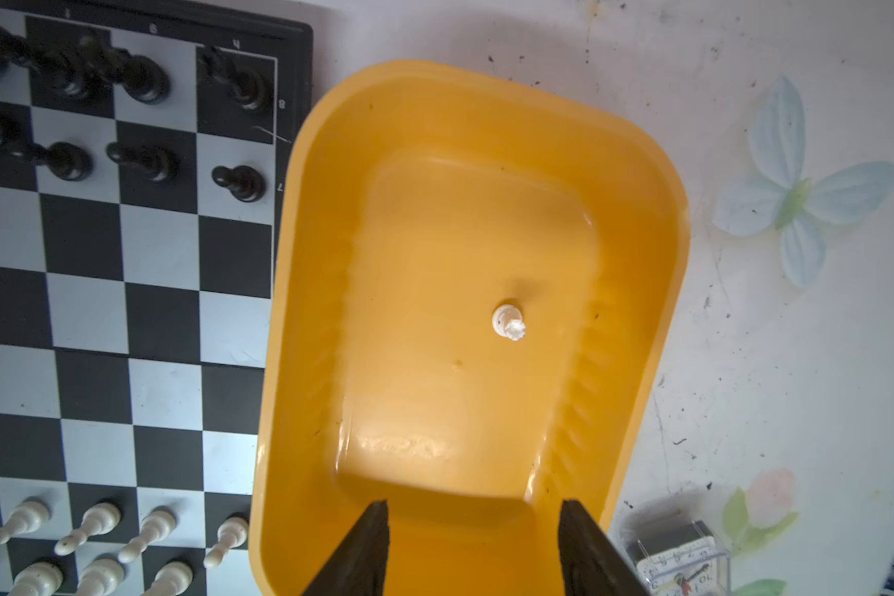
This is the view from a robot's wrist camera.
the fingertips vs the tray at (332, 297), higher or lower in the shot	lower
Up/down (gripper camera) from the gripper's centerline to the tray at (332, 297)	up
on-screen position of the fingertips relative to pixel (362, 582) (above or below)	above
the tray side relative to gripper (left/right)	left
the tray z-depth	0.178 m
